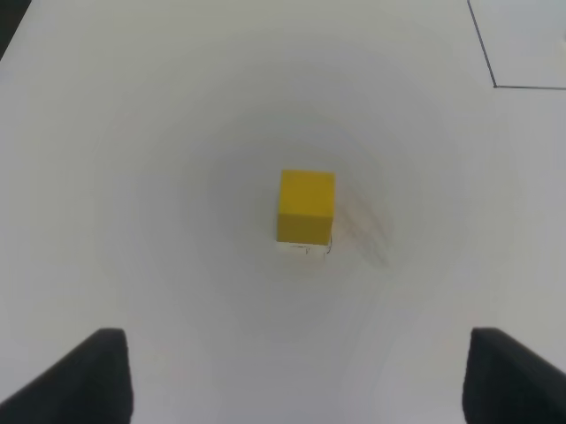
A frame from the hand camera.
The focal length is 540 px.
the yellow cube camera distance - 32.8 centimetres
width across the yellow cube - 3.4 centimetres
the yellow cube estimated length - 5.0 centimetres
